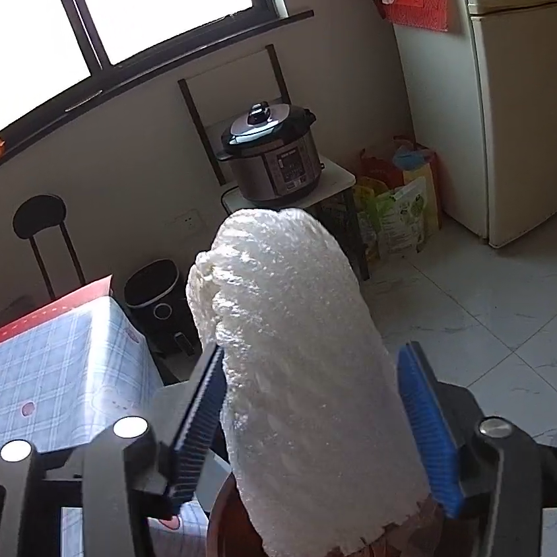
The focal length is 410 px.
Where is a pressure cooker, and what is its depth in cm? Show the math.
Location: (268, 147)
Opposite edges: (219, 159), (316, 147)
Size in pixels = sqrt((316 - 219)^2 + (159 - 147)^2) = 98 px
Real size ≈ 29.2 cm
Depth = focal length * real size / size in pixels = 410 * 29.2 / 98 = 122.2 cm
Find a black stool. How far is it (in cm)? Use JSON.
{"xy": [45, 210], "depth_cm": 109.2}
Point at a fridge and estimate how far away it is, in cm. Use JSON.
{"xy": [488, 85], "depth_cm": 104.6}
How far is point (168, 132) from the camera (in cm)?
135.0
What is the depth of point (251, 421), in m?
0.127
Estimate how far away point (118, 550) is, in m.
0.043
